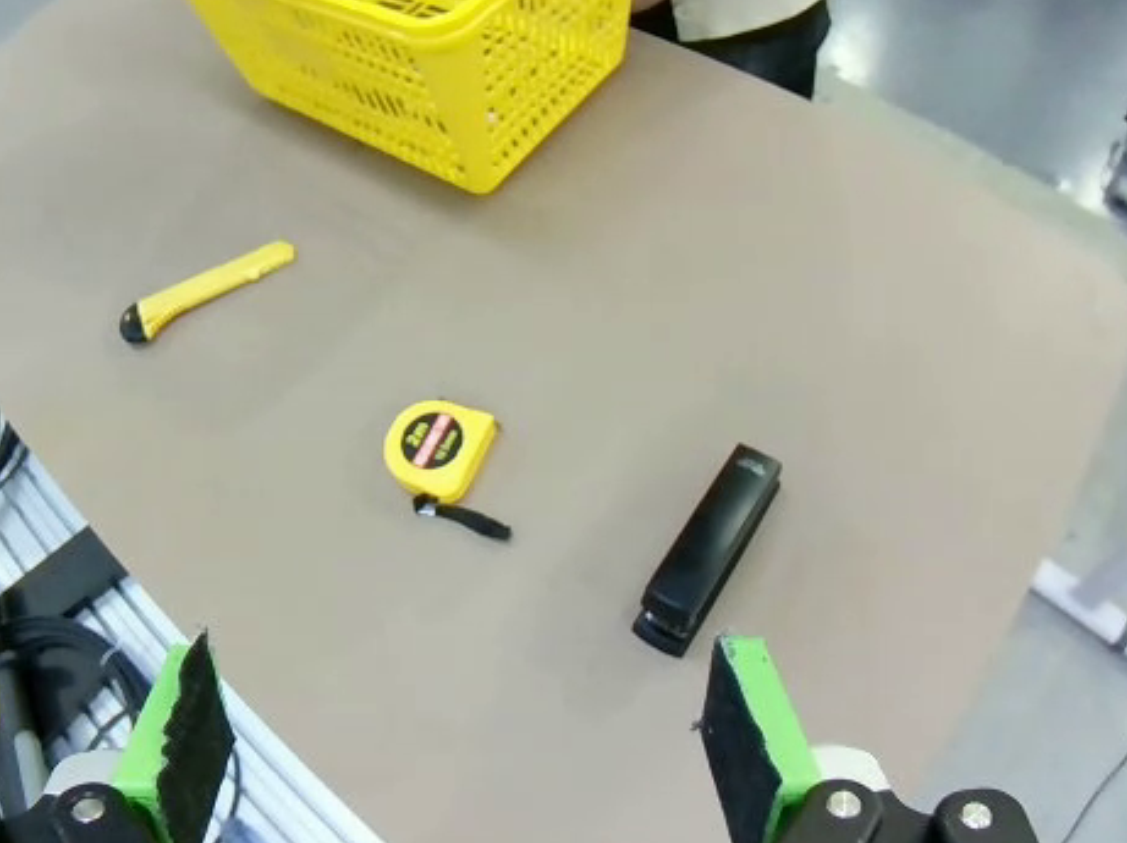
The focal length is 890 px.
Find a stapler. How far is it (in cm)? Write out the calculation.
Location: (707, 546)
Endpoints: (650, 646), (761, 453)
Apparent size = √((761 - 650)² + (646 - 453)²) = 223 px
Real size ≈ 12.1 cm
Depth = focal length × real size / apparent size = 890 × 12.1 / 223 = 48.3 cm
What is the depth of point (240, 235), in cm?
68.2
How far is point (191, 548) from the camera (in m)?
0.55
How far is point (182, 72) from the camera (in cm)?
82.4
